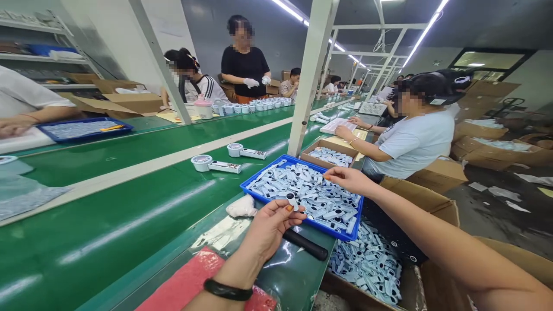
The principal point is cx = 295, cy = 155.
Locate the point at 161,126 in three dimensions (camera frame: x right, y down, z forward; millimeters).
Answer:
(-760, -217, 775)

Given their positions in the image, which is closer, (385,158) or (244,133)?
(385,158)

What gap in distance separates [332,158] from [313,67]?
1.392 feet

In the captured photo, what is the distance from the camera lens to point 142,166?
0.449 metres

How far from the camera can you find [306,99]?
37.3 centimetres

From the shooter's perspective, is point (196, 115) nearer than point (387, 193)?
No

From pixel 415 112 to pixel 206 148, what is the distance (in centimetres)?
99.6

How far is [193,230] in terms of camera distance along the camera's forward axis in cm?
30.3

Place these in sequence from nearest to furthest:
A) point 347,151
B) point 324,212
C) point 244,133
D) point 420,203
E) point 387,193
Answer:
point 387,193 → point 324,212 → point 347,151 → point 244,133 → point 420,203

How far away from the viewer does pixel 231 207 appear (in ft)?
1.065

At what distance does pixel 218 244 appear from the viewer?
27.6cm

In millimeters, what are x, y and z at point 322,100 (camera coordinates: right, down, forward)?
(491, -1301, 2460)

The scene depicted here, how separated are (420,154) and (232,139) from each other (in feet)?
3.259

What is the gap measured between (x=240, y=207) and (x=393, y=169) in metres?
0.893

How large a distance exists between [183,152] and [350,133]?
82.2 centimetres

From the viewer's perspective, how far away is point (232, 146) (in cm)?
55.2

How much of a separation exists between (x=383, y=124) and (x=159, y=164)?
2.674 meters

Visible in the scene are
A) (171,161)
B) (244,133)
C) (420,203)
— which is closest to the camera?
(171,161)

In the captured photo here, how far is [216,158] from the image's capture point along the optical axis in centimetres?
58.1

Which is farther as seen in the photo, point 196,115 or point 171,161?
point 196,115

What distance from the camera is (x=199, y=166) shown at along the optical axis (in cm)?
47.3

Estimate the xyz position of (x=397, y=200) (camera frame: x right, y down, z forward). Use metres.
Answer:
(0.198, 0.116, 0.263)

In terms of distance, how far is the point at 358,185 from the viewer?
295mm
